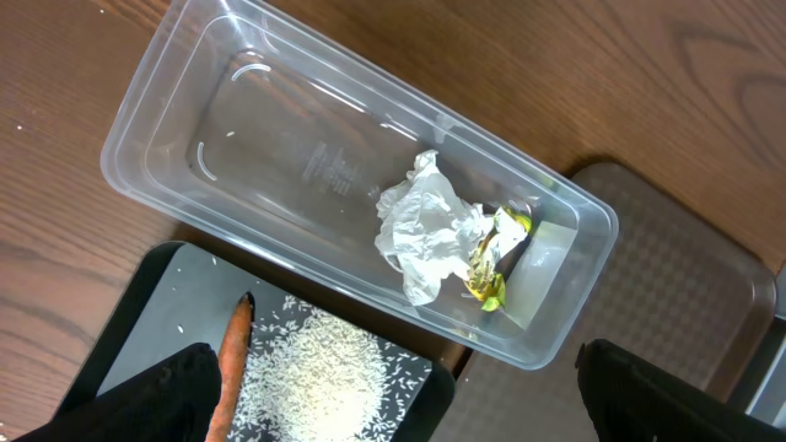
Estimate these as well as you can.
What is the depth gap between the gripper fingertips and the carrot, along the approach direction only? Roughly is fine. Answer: Approximately 7 inches.
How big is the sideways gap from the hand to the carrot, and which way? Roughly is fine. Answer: About 5 inches left, I think.
